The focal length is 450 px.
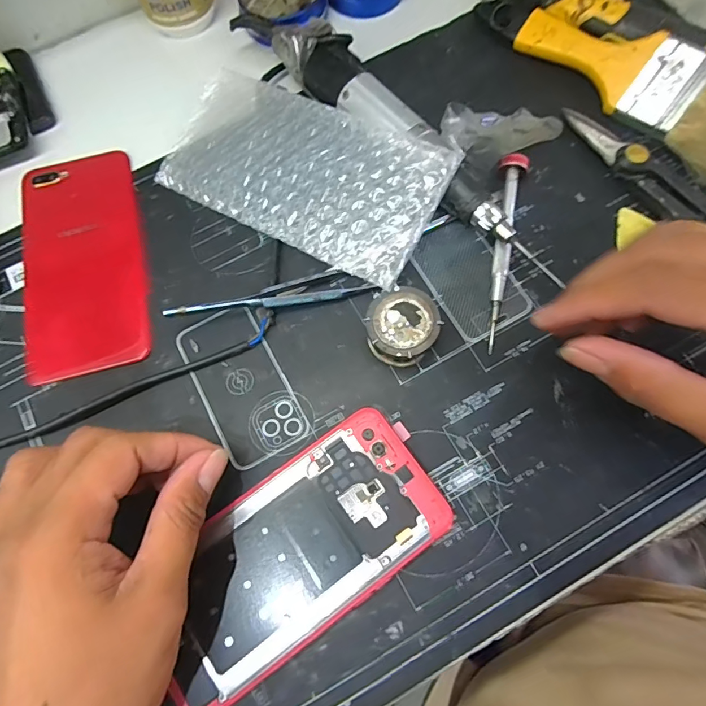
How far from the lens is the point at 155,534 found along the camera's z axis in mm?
182

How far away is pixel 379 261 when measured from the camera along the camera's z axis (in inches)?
9.66

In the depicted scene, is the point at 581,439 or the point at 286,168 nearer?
the point at 581,439

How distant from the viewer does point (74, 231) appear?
28.8cm

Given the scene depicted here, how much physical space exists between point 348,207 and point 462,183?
6.7 cm

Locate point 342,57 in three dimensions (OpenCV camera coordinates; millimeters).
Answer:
(-6, -182, 278)

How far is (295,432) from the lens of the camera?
247 mm

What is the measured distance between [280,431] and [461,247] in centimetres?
15.3

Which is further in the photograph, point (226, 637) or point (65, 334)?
point (65, 334)

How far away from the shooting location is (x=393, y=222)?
24.5cm

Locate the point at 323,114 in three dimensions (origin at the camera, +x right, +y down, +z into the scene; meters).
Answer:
(-0.018, -0.141, 0.268)

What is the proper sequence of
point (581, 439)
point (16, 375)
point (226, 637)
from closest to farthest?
1. point (226, 637)
2. point (581, 439)
3. point (16, 375)

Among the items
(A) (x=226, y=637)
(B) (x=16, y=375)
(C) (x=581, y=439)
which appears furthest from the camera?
(B) (x=16, y=375)

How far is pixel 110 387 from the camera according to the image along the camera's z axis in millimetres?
257

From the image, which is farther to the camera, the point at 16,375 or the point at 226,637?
the point at 16,375

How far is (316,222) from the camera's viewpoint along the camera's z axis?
25.7 cm

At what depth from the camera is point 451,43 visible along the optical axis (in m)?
0.317

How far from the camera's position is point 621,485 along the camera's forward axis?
230 mm

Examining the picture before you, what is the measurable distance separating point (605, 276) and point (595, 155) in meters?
0.142

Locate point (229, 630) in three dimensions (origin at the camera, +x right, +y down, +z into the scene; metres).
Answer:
(-0.059, 0.131, 0.214)

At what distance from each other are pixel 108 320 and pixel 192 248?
6.6 cm

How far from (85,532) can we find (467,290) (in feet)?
0.721

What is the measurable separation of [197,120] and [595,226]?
26.0 centimetres
